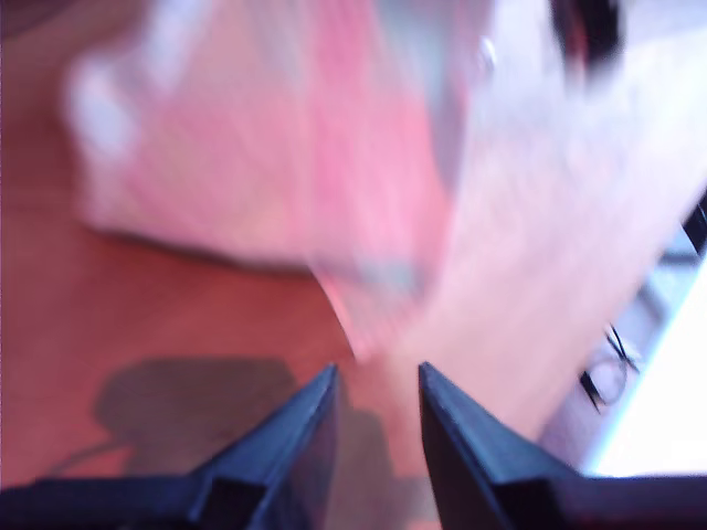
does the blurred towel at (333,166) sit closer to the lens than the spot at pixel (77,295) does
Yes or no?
no
